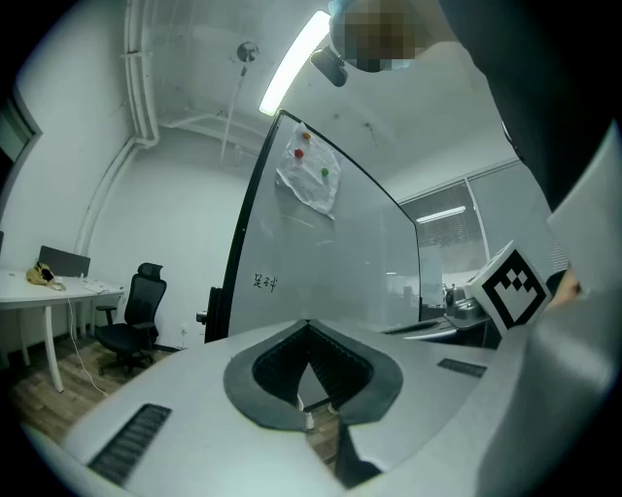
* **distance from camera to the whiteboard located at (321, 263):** 0.37 m
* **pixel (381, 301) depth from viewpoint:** 0.54 m
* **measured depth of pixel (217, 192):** 2.02 m
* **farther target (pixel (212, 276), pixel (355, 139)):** pixel (355, 139)
